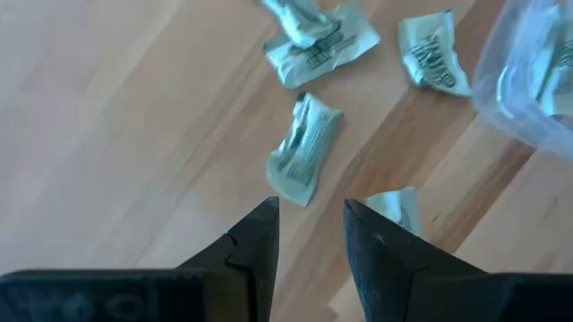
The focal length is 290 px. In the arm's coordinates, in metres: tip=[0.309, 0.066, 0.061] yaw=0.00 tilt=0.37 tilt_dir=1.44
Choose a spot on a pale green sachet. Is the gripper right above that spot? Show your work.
Pale green sachet: at (295, 161)
Where the gripper would land: (300, 197)
Offset right in the picture ≈ -0.003 m
Offset up in the picture ≈ 0.021 m
Picture right, in the arm's axes = (cos(yaw), sin(yaw)) = (cos(0.00), sin(0.00)) = (1.000, 0.000)
Picture up, in the arm's axes = (-sin(yaw), cos(yaw)) = (0.000, 1.000)
Move = offset right * picture right + offset up * picture up = -0.003 * (1.000, 0.000) + 0.021 * (0.000, 1.000) = (-0.003, 0.021) m
Goal = tip + move = (0.309, 0.066) + (-0.003, 0.021) = (0.306, 0.087) m
Distance to move = sqrt((-0.003)^2 + 0.021^2) = 0.021 m
Lined up (within 0.02 m)? 0.021 >= 0.02, so no
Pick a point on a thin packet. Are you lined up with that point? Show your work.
Thin packet: at (301, 63)
Where the gripper would land: (300, 197)
Offset right in the picture ≈ 0.000 m
Offset up in the picture ≈ 0.076 m
Picture right, in the arm's axes = (cos(yaw), sin(yaw)) = (cos(0.00), sin(0.00)) = (1.000, 0.000)
Picture up, in the arm's axes = (-sin(yaw), cos(yaw)) = (0.000, 1.000)
Move = offset right * picture right + offset up * picture up = 0.000 * (1.000, 0.000) + 0.076 * (0.000, 1.000) = (0.000, 0.076) m
Goal = tip + move = (0.309, 0.066) + (0.000, 0.076) = (0.309, 0.142) m
Distance to move = sqrt(0.000^2 + 0.076^2) = 0.076 m
Lined up (within 0.02 m)? 0.076 >= 0.02, so no
